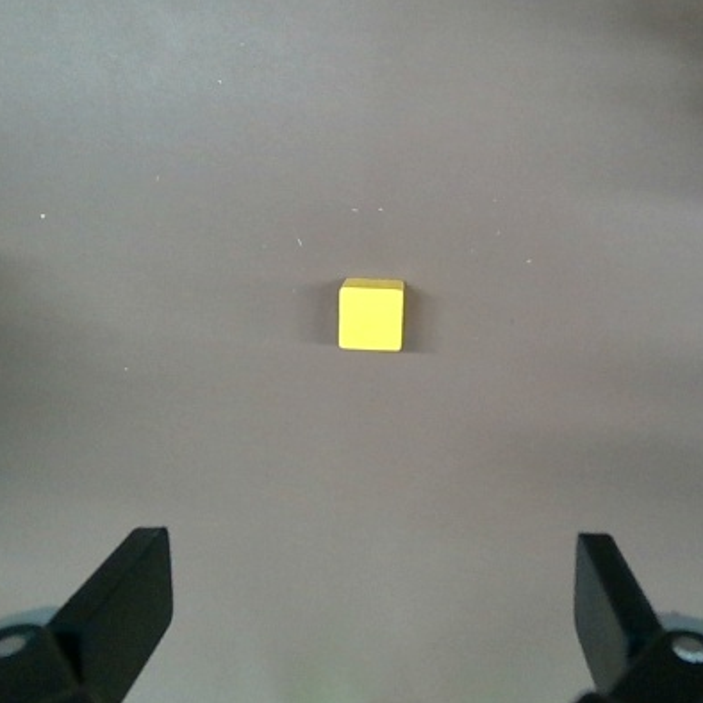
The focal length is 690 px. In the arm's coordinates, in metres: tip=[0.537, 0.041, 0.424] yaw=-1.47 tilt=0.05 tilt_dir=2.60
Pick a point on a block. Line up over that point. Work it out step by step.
Block: pixel (370, 314)
Spot straight below the gripper: (424, 288)
Offset right in the image ~ -0.042 m
Offset up in the image ~ -0.013 m
Image right, in the arm's axes = (cos(yaw), sin(yaw)) = (cos(-1.47), sin(-1.47)) = (0.101, -0.995)
Image up, in the arm's axes = (-sin(yaw), cos(yaw)) = (0.995, 0.101)
Move = offset right * image right + offset up * image up = -0.042 * (0.101, -0.995) + (-0.013) * (0.995, 0.101) = (-0.017, 0.040) m
Target = tip + move = (0.537, 0.041) + (-0.017, 0.040) = (0.520, 0.081) m
Length of the move = sqrt((-0.017)**2 + 0.040**2) = 0.043 m
Already lined up (within 0.02 m)? 0.043 >= 0.02, so no
